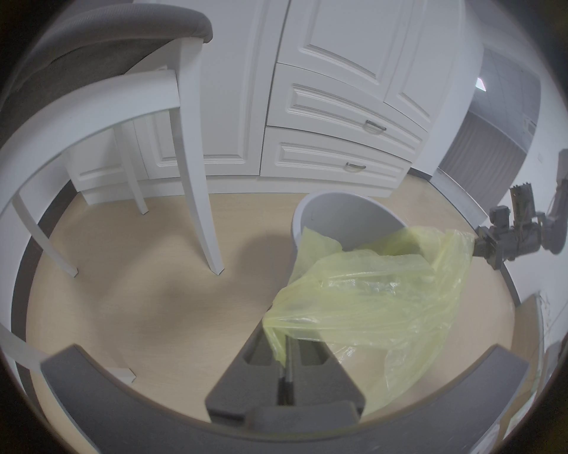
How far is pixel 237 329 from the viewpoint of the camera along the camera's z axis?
27.9 cm

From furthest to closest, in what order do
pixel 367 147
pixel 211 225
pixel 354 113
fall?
pixel 367 147 → pixel 354 113 → pixel 211 225

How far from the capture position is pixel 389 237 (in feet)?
0.842

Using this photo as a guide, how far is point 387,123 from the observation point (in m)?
0.454

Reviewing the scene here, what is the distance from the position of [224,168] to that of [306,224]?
38.9 cm

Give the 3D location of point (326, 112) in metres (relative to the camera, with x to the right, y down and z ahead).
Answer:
(0.135, -0.365, 0.404)

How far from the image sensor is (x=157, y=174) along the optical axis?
414 mm

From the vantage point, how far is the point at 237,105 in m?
0.343

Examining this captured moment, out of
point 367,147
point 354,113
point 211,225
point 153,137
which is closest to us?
point 211,225

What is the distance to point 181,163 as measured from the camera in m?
0.153

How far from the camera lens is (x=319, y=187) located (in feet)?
2.167

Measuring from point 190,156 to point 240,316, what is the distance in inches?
12.35

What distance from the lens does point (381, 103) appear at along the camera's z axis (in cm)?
39.1

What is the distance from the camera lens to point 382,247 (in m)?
0.263

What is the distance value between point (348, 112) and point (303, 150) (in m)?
0.206

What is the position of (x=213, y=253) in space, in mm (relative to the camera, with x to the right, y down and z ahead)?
(-140, 51, 288)

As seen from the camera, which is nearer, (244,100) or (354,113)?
(244,100)

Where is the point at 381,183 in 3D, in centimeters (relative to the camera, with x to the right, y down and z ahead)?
(51.8, -23.6, 71.2)

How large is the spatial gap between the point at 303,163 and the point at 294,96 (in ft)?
0.778

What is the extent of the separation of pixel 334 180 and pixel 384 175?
0.984 feet

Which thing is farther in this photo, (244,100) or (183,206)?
(183,206)

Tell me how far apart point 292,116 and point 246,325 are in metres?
0.565

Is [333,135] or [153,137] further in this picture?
[333,135]
